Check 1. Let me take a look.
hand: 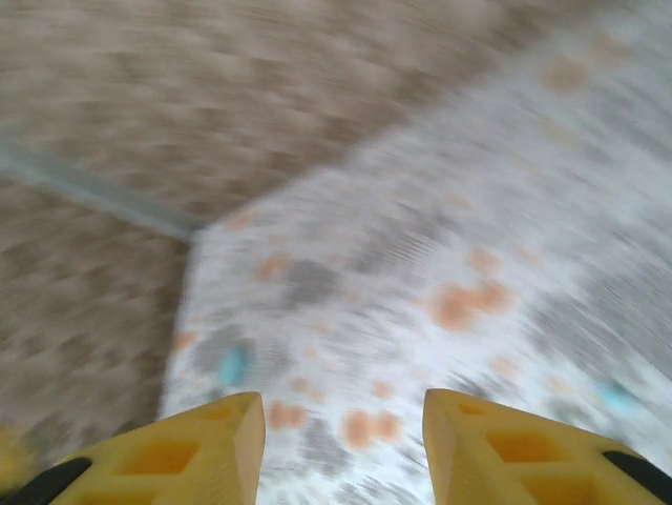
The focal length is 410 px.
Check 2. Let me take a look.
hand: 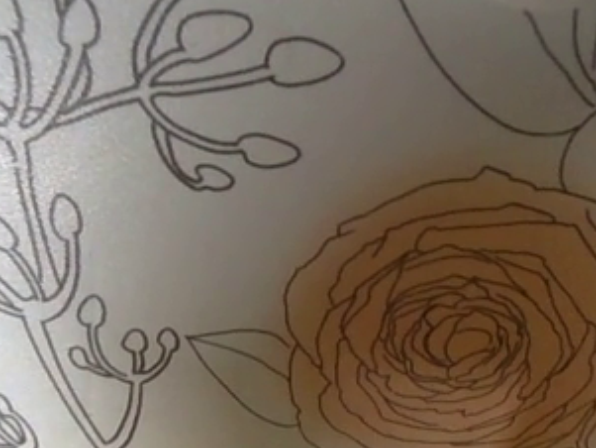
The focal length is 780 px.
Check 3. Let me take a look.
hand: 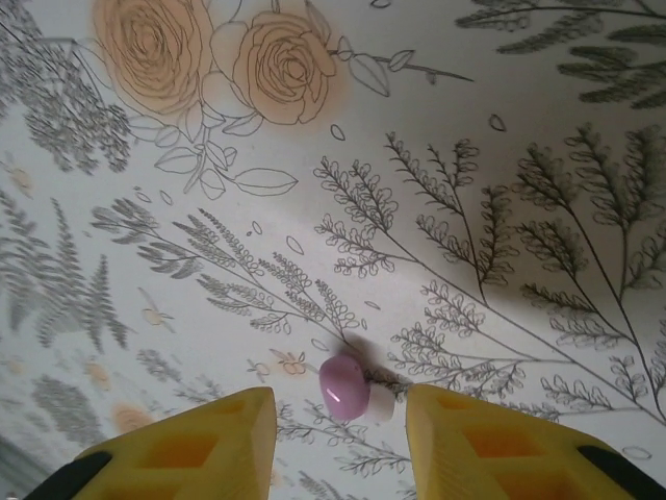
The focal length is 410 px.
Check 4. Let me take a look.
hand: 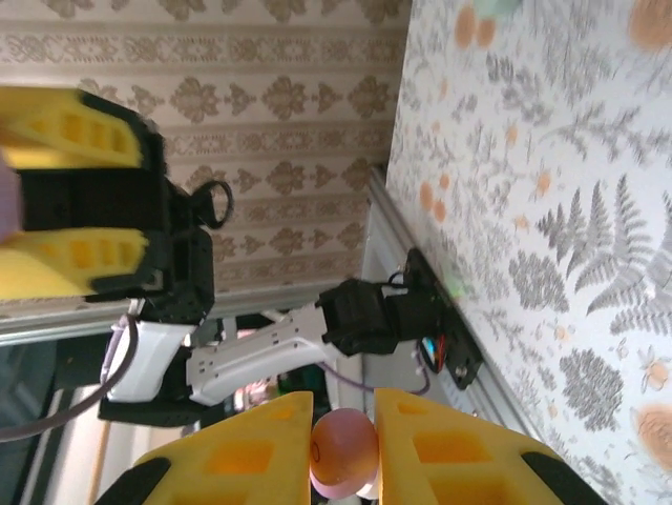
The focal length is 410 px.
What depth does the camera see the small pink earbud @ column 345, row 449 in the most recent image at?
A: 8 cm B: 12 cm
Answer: A
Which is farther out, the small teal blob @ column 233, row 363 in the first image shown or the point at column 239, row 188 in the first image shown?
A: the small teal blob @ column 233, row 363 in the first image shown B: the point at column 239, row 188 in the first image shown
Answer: B
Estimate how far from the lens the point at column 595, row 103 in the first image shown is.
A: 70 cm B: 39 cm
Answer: B
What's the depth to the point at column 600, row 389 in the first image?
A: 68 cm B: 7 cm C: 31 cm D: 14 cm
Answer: C
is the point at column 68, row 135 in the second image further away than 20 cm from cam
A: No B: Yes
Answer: A
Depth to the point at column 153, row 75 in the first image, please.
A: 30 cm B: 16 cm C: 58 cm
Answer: C
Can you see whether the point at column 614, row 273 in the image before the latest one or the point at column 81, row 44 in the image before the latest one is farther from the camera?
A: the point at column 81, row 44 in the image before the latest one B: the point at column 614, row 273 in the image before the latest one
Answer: A
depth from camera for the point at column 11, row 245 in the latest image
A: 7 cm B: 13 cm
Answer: B
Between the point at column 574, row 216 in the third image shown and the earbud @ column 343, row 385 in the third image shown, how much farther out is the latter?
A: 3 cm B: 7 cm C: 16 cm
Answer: A
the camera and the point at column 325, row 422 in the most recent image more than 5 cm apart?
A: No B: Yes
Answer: B
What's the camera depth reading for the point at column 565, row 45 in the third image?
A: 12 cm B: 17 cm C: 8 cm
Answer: C
